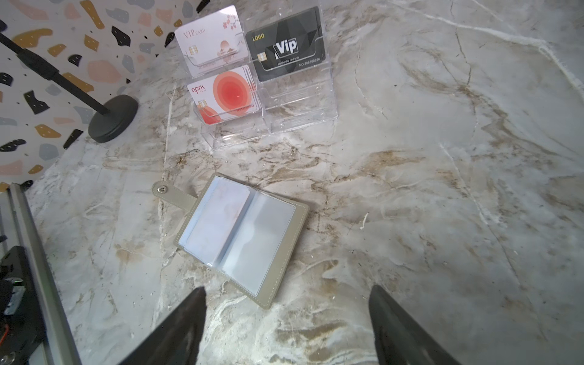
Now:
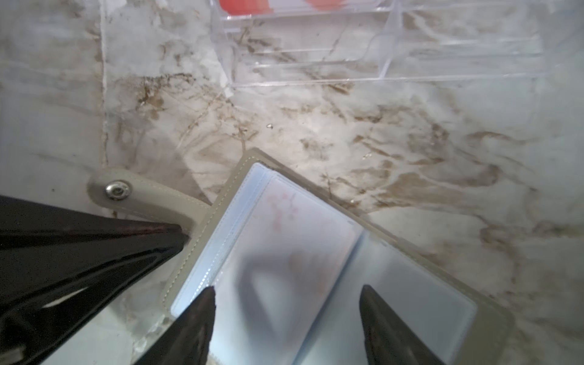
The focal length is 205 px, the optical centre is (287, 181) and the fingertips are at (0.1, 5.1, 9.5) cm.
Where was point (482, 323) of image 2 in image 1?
[297, 213]
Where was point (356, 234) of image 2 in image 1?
[251, 192]
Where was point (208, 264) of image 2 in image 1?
[194, 220]
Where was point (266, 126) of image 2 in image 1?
[225, 162]
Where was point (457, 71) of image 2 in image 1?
[300, 124]
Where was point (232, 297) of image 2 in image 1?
[201, 229]
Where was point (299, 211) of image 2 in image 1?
[229, 189]
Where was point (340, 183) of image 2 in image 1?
[253, 177]
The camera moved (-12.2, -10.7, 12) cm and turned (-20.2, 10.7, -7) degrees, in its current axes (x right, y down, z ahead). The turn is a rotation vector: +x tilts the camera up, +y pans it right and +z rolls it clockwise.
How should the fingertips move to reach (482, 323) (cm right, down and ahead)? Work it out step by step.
Same point in image 1: (297, 213)
Lens distortion: small
With the camera's turn undone = (297, 213) rotated by (20.2, -10.7, 7) degrees = (259, 138)
Disparity in x = 259 − 482 = -223 px
Pixels from centre = 259 − 287 = -28 px
Depth = (focal length × move right − pixels from centre × move ahead) / disparity = (205 × (-12.2) − (-28) × 12) / (-223) = (-2501 − (-336)) / (-223) = -2165 / (-223) = 9.7 cm
Right of the camera ≈ 9.3 cm
Down from the camera ≈ 6.3 cm
Offset = (right, down, depth) − fingertips = (9.3, 6.3, 9.7) − (0.1, 5.1, 9.5) = (9.2, 1.2, 0.2) cm
Between the fingers? no
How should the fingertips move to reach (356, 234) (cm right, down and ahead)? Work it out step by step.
Same point in image 1: (251, 192)
Lens distortion: small
With the camera's turn undone = (251, 192) rotated by (20.2, -10.7, 7) degrees = (210, 109)
Disparity in x = 210 − 356 = -146 px
Pixels from centre = 210 − 287 = -77 px
Depth = (focal length × move right − pixels from centre × move ahead) / disparity = (205 × (-12.2) − (-77) × 12) / (-146) = (-2501 − (-924)) / (-146) = -1577 / (-146) = 10.8 cm
Right of the camera ≈ 3.7 cm
Down from the camera ≈ 2.6 cm
Offset = (right, down, depth) − fingertips = (3.7, 2.6, 10.8) − (0.1, 5.1, 9.5) = (3.6, -2.5, 1.3) cm
Between the fingers? no
